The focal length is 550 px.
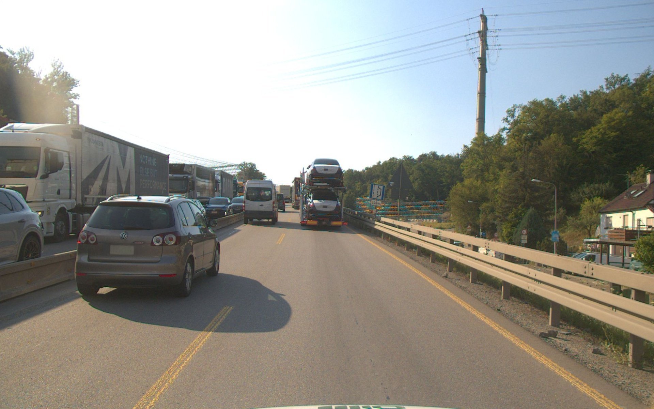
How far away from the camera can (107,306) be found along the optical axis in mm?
7927

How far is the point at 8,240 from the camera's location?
10111 mm

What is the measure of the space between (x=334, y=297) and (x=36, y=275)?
16.2ft

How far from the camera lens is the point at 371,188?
31678 millimetres

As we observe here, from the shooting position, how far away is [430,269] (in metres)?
13.1

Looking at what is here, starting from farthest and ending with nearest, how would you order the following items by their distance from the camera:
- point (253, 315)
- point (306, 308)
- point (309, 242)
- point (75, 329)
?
point (309, 242)
point (306, 308)
point (253, 315)
point (75, 329)

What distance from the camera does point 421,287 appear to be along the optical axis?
33.8 feet

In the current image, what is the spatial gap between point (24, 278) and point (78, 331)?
3.00 m

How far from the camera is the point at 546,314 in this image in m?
8.33

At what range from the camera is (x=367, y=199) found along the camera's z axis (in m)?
31.8

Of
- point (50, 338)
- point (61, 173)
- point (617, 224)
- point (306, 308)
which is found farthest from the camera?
point (617, 224)

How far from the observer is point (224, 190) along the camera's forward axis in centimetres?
5782

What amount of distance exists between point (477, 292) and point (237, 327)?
502 cm

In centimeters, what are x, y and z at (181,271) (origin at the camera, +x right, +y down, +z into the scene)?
(-228, 101, 827)

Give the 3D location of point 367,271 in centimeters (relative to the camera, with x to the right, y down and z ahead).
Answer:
(80, 153, 1264)

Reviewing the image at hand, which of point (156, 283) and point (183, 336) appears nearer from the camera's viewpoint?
point (183, 336)

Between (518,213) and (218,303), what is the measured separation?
6039 cm

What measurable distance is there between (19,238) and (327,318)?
262 inches

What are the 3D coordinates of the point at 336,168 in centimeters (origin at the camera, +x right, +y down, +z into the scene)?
(21, -163, 2923)

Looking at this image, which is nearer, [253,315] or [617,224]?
[253,315]

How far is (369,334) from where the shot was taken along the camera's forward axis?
656 centimetres

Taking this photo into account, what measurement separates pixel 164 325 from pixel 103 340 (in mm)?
905
